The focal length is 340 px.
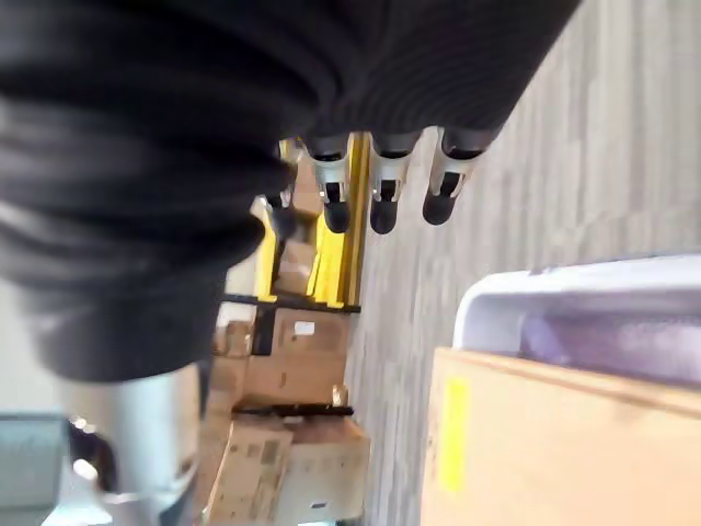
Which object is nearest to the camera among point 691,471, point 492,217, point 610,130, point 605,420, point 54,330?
point 54,330

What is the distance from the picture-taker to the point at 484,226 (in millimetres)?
1166

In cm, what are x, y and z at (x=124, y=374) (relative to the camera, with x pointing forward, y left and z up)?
(7.3, 4.3, -1.9)

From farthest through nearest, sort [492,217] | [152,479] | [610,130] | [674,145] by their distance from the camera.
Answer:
1. [492,217]
2. [610,130]
3. [674,145]
4. [152,479]

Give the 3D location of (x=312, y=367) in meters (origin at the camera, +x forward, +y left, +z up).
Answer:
(1.975, 0.116, -0.498)

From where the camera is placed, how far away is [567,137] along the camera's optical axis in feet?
3.031

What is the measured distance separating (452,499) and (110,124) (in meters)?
0.455

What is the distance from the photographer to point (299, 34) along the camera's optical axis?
54mm

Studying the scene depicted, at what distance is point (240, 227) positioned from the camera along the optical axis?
0.072m

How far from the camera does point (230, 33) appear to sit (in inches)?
1.96

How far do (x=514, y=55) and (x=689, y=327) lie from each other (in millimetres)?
364

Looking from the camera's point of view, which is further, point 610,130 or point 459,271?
point 459,271

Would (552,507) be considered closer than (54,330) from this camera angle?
No

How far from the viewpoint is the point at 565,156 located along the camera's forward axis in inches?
36.41

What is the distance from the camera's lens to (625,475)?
0.753 ft

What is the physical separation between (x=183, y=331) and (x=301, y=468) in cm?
163.9

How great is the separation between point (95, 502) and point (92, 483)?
1.9 centimetres

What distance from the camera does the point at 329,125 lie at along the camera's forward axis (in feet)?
0.283

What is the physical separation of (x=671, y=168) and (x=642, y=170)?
0.183 ft

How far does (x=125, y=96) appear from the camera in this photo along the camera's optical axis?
49 millimetres

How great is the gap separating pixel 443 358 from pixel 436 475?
0.138 metres

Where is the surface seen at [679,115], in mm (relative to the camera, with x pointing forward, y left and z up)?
(696, -710, 339)
